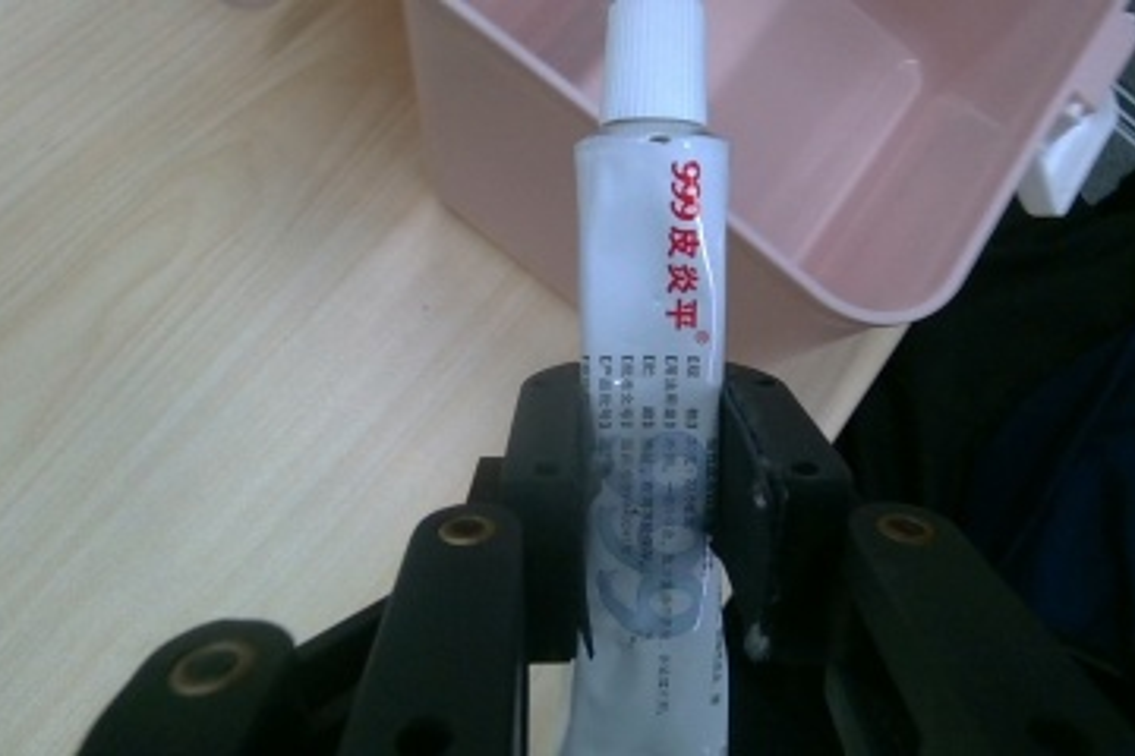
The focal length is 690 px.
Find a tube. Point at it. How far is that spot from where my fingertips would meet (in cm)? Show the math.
Where the fingertips would meet: pixel (642, 423), depth ≈ 11.4 cm
Tube: pixel (651, 685), depth ≈ 9.7 cm
Forward = object depth - fingertip depth = 9.7 - 11.4 = -1.7 cm
Right of the fingertips ≈ 0.0 cm
Down from the fingertips ≈ 3.6 cm
Total distance = √(forward² + right² + down²) = √((-1.7)² + 0.0² + 3.6²) = 4.0 cm
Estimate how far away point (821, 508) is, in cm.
7.4
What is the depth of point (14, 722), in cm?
21.3
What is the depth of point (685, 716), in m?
0.10
